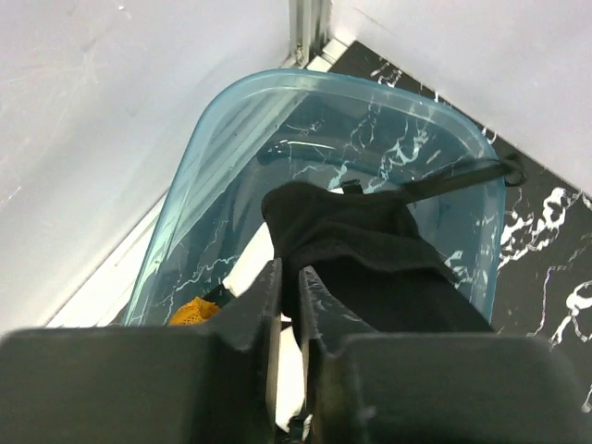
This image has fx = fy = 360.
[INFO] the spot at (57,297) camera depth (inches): 13.5
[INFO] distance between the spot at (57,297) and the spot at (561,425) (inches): 15.9
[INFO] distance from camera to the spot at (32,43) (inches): 7.4
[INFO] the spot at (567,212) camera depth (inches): 13.9
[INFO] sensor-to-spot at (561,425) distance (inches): 1.2
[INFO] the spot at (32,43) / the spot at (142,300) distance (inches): 6.7
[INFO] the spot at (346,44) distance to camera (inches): 16.1
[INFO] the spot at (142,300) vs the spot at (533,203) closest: spot at (142,300)
